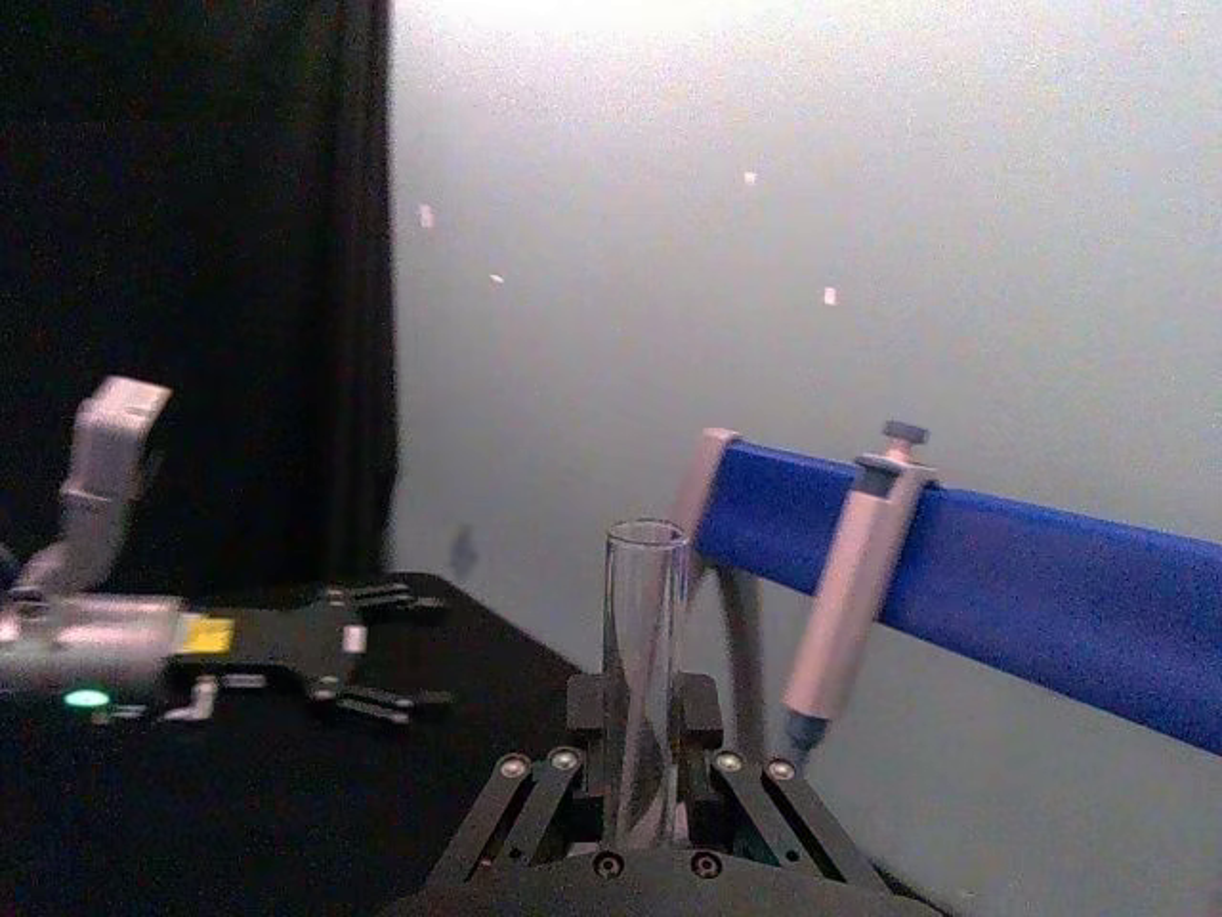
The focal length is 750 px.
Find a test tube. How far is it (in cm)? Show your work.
Location: (646, 717)
Edges: (603, 683), (672, 686)
Size in the image = sqrt((672 - 603)^2 + (686 - 683)^2) = 69 px
Real size ≈ 1.3 cm
Distance = focal length * real size / size in the image = 750 * 1.3 / 69 = 14.1 cm
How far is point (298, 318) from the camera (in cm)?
99.2
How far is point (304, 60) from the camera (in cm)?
94.1
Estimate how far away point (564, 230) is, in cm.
72.8
